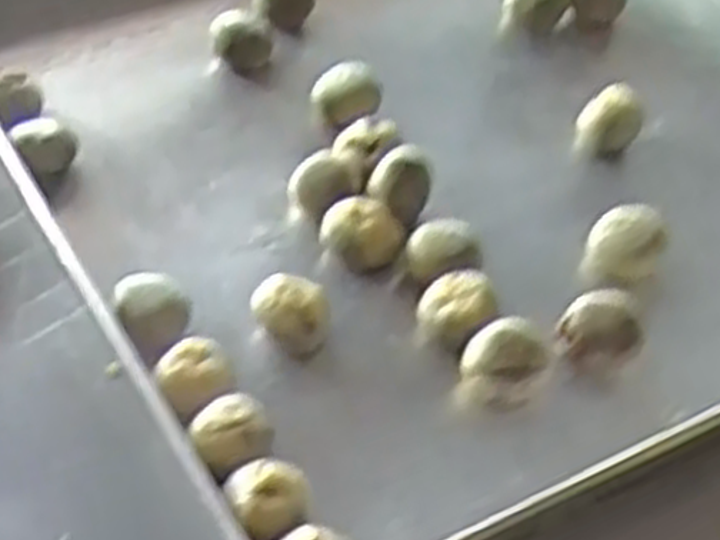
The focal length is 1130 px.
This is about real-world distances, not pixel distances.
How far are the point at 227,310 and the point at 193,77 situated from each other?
0.214m

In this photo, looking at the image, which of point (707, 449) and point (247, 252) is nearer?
point (707, 449)

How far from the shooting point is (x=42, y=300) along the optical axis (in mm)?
585

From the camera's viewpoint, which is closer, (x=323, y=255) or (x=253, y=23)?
(x=323, y=255)

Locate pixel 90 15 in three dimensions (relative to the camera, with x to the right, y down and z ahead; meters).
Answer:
(-0.188, -0.177, 0.782)

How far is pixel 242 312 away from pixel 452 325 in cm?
10.9

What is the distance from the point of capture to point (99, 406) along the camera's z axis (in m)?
0.530

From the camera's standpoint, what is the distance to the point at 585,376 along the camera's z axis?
0.573m

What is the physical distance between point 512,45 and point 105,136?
275mm

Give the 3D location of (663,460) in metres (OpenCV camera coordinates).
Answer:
(0.137, 0.088, 0.530)

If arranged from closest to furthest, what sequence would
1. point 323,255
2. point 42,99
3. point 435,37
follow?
point 323,255
point 42,99
point 435,37

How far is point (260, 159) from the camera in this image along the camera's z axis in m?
0.692

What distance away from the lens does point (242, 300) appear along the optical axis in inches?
23.43

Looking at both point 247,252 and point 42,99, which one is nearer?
point 247,252

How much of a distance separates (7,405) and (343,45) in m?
0.360

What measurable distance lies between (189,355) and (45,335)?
8.4 centimetres

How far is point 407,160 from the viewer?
2.093ft

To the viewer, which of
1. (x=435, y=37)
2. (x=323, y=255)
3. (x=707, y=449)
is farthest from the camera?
(x=435, y=37)

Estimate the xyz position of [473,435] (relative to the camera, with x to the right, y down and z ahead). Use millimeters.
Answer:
(53, 80, 548)

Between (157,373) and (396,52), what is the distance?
0.339 m

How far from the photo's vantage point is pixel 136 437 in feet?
1.688

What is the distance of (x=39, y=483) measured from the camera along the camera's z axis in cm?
49.9

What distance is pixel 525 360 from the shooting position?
1.816ft
